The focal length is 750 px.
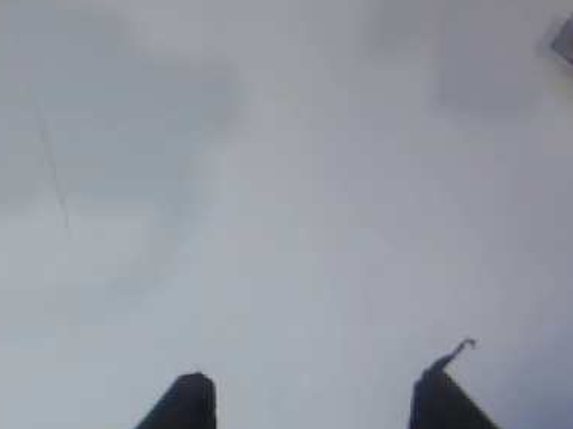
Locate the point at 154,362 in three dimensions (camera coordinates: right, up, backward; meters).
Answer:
(-0.047, -0.052, -0.264)

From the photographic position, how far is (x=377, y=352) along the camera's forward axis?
27.0 centimetres

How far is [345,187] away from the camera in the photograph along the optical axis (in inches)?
10.23

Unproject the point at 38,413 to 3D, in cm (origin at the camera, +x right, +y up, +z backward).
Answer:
(-8.7, -6.9, -26.4)

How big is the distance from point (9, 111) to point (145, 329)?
0.280ft

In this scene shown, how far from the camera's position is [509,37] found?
10.10 inches

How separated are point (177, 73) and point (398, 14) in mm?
77

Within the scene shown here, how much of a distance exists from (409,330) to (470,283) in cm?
2.8

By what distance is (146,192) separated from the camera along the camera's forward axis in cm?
25.5

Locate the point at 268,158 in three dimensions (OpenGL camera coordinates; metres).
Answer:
(-0.006, 0.019, -0.256)

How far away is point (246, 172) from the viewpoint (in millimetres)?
256

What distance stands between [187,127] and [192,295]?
5.9 cm

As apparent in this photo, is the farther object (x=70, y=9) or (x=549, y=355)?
(x=549, y=355)

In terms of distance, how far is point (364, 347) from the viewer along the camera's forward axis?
26.9 centimetres

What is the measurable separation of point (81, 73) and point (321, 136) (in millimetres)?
82

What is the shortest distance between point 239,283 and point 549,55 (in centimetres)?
13.3

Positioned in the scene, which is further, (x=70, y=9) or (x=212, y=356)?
(x=212, y=356)

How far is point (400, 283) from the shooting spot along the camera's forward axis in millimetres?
266

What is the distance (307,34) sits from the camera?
0.251 m

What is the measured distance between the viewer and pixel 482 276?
0.881ft
